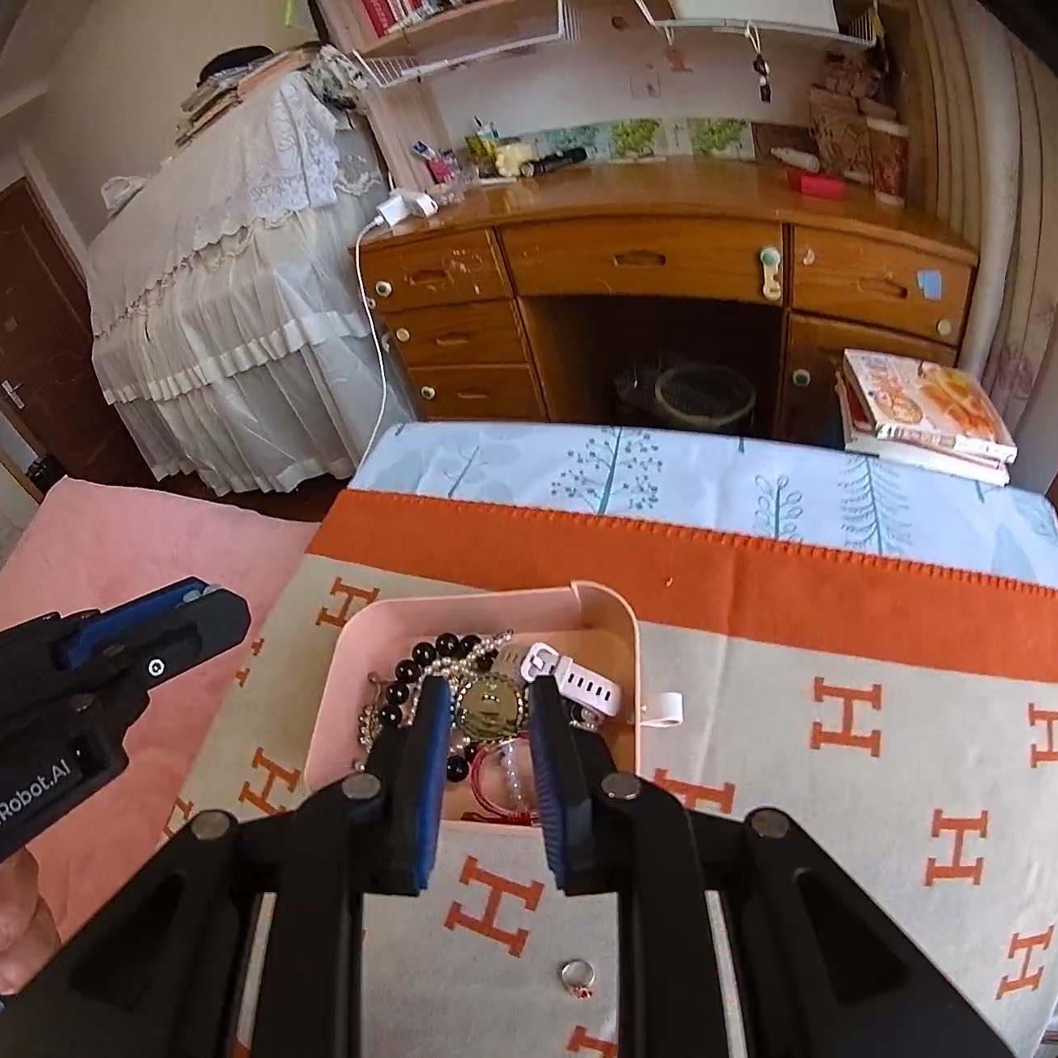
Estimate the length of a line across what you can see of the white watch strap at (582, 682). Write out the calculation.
Actual size ≈ 5.2 cm
Edges: (524, 657), (621, 700)
Size in pixels = √((621 - 524)² + (700 - 657)²) = 106 px
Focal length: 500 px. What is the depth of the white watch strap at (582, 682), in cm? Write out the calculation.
Depth = focal length × actual size / size in pixels = 500 × 5.2 / 106 = 24.5 cm
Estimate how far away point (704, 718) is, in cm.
24.5
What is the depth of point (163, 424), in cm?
154.4
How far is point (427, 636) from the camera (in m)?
0.319
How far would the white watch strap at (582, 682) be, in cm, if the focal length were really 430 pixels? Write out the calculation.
Depth = focal length × actual size / size in pixels = 430 × 5.2 / 106 = 21.1 cm
